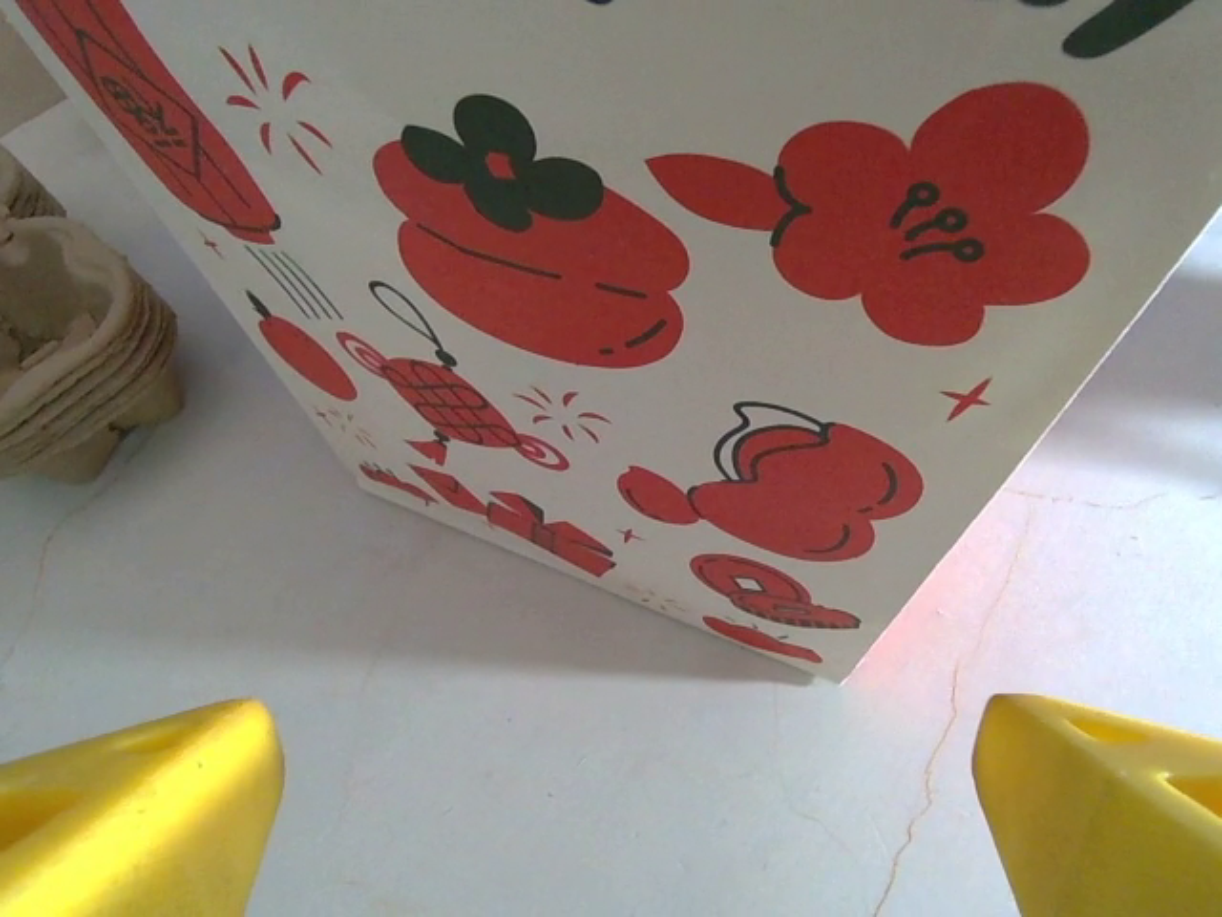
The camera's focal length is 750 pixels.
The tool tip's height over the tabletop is 7.1 inches.
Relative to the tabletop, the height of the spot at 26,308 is 1.8 inches.
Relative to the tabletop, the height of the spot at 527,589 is 0.0 inches.
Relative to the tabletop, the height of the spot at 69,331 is 1.1 inches.
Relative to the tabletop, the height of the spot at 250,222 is 6.4 inches.
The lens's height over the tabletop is 10.9 inches.
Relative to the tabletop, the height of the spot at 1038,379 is 7.1 inches.
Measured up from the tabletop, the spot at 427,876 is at 0.0 inches.
